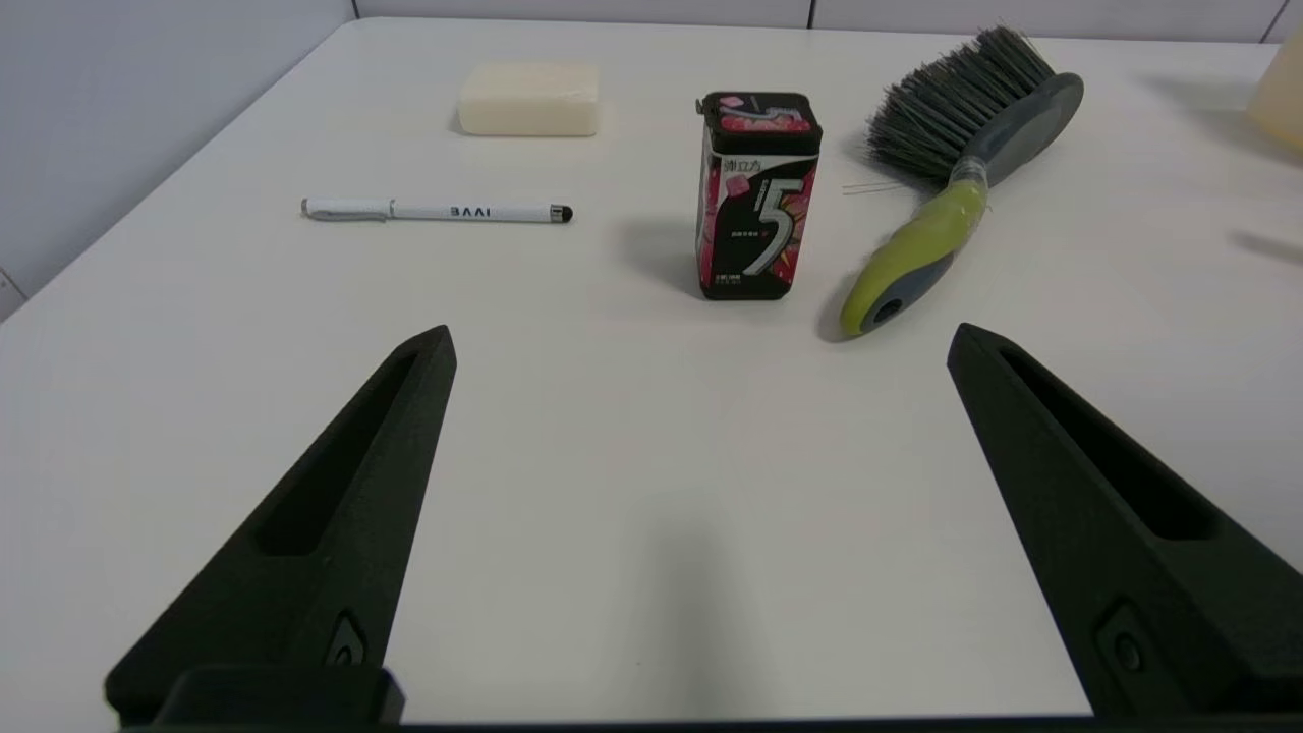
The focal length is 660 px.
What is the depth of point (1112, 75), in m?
0.526
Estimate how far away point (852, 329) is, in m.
0.272
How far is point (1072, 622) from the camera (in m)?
0.086
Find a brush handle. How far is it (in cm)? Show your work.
Location: (911, 261)
Opposite edges: (896, 232), (941, 274)
Size in the image = √((941 − 896)² + (274 − 232)²) = 62 px
True size ≈ 2.7 cm
Distance = focal length × true size ÷ size in the image = 660 × 2.7 ÷ 62 = 28.7 cm
